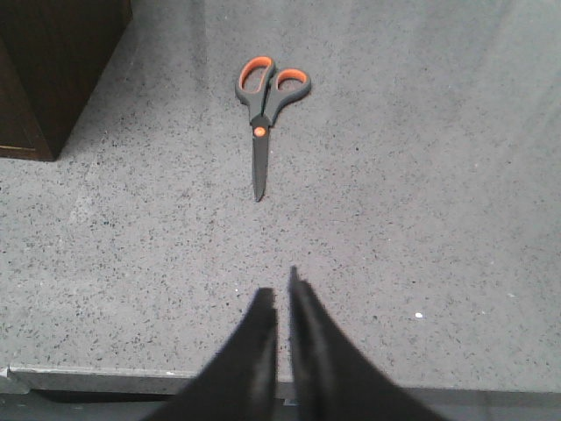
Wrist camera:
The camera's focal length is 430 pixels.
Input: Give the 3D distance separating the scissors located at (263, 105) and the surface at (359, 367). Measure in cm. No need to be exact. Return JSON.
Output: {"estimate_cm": 38}
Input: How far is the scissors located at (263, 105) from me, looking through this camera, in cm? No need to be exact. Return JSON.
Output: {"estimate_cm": 43}
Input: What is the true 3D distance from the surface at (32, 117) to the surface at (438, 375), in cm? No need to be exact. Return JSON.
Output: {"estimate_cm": 34}
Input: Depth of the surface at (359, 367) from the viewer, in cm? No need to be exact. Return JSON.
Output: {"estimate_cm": 8}
